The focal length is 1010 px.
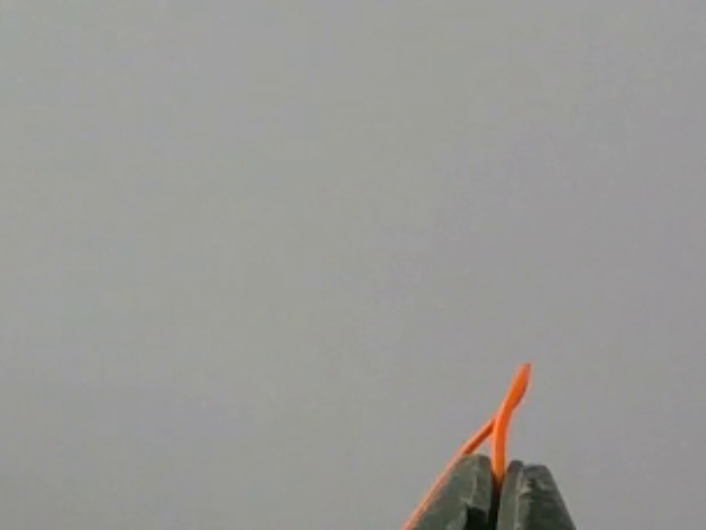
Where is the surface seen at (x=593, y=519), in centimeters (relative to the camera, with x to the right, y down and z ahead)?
(18.7, 19.8, 75.1)

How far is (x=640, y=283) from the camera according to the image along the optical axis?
0.718m

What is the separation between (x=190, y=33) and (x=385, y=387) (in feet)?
0.943

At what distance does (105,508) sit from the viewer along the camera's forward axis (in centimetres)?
82.3

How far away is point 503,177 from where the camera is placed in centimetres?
72.6

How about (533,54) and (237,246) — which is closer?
(533,54)

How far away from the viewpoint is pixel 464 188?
73.2cm

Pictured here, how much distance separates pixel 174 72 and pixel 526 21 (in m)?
0.252

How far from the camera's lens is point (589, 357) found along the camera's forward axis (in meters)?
0.733

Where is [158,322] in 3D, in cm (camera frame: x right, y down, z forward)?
(-14.1, 4.5, 79.1)

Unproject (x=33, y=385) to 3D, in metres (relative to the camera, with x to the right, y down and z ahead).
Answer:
(-0.238, 0.094, 0.818)

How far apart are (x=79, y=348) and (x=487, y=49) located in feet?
1.240

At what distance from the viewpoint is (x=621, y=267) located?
2.357 feet

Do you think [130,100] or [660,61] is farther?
[130,100]

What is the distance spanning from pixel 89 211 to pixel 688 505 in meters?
0.501

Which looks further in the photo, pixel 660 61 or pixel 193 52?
pixel 193 52

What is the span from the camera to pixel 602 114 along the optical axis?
0.706 metres

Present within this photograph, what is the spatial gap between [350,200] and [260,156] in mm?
71

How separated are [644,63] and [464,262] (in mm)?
191

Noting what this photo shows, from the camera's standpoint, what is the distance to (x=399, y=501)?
779 mm

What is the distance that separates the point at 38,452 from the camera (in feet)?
2.710
